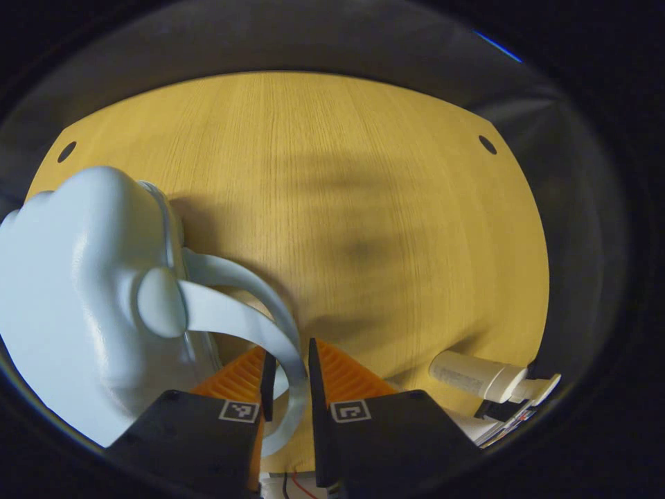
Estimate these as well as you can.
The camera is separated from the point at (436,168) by 0.286 m.
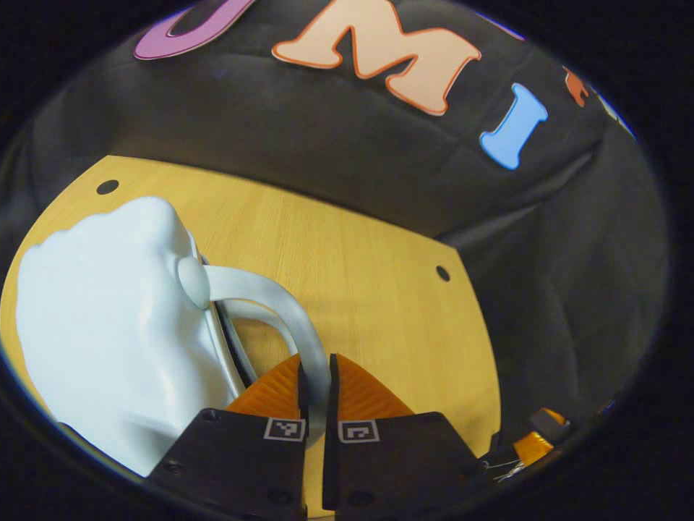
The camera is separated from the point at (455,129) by 0.373 m.
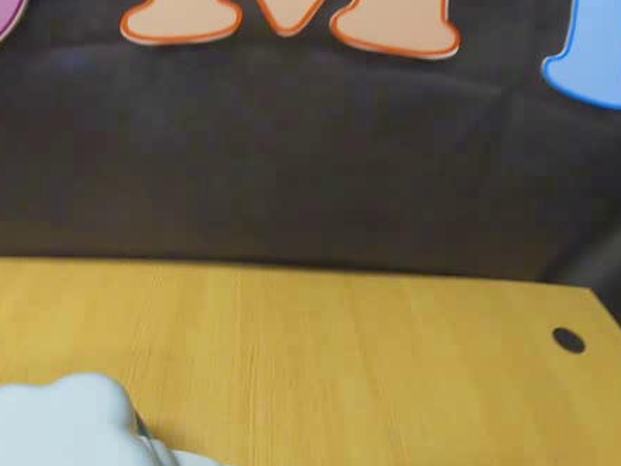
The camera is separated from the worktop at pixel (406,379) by 0.456 m.
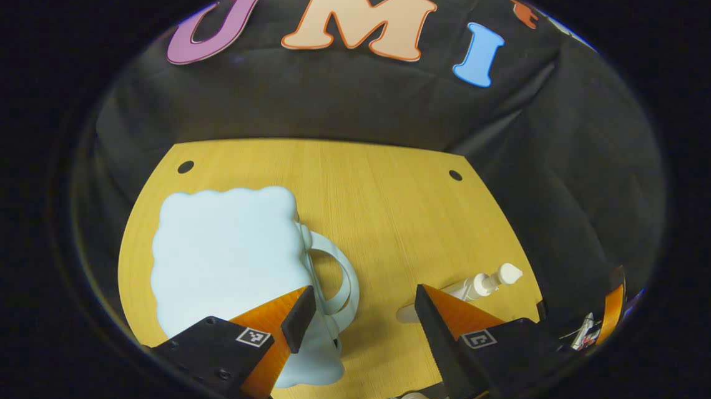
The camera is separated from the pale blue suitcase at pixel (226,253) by 0.165 m.
